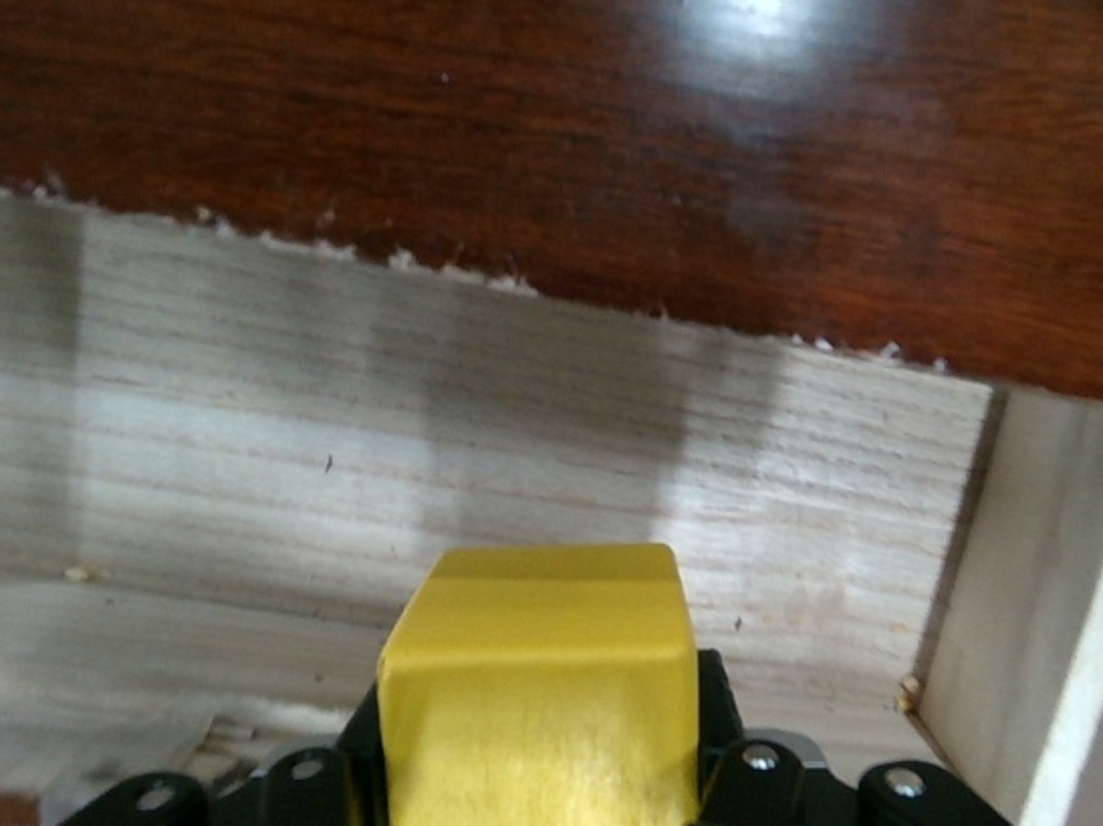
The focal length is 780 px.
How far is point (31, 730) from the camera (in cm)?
16.1
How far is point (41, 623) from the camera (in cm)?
19.1
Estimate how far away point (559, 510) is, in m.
0.208
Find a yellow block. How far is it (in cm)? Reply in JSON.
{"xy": [541, 694], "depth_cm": 12.1}
